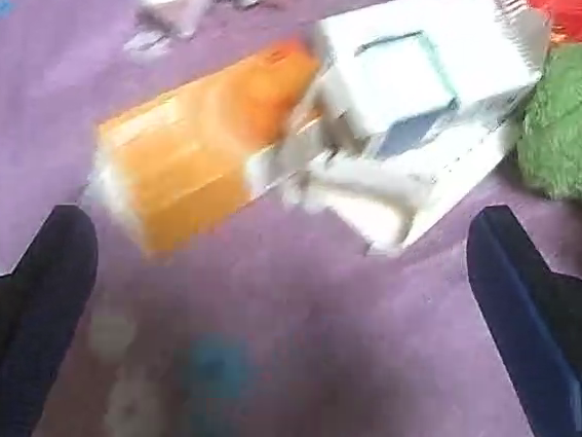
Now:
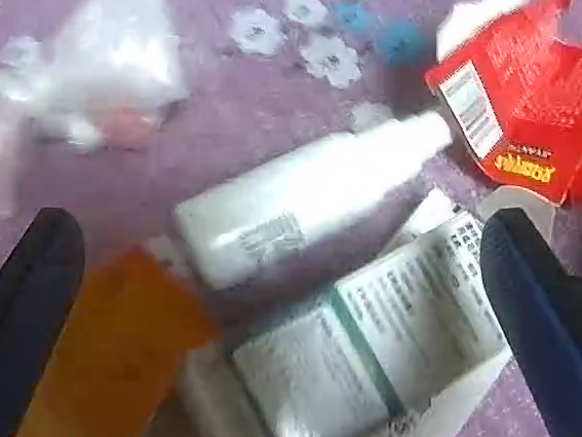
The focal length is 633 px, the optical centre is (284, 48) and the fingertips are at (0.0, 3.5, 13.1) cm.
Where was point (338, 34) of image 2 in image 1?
out of view
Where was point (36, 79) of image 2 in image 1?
out of view
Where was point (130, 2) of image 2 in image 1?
out of view
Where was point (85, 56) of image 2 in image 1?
out of view
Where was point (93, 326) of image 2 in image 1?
[261, 76]
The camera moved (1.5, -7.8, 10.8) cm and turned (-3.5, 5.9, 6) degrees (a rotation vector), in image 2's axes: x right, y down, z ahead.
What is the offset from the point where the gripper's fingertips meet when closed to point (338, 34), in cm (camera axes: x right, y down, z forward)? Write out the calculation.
Same point in image 1: out of view, so can't triangulate
Depth ≈ 26.9 cm
Right of the camera = (x - centre x) * depth / focal length = (338 - 284) * 26.9 / 633 = 2.3 cm
Down from the camera = (y - centre y) * depth / focal length = (34 - 48) * 26.9 / 633 = -0.6 cm
From the fingertips = (right, down, depth) - fingertips = (2.3, -0.6, 26.9) - (0.0, 3.5, 13.1) = (2.3, -4.1, 13.8) cm
Between the fingers? no
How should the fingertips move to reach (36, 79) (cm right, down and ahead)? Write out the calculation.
Same point in image 1: out of view, so can't triangulate
Depth ≈ 20.7 cm
Right of the camera ≈ -8.6 cm
Down from the camera ≈ 1.1 cm
From the fingertips = (right, down, depth) - fingertips = (-8.6, 1.1, 20.7) - (0.0, 3.5, 13.1) = (-8.6, -2.4, 7.6) cm
Between the fingers? no
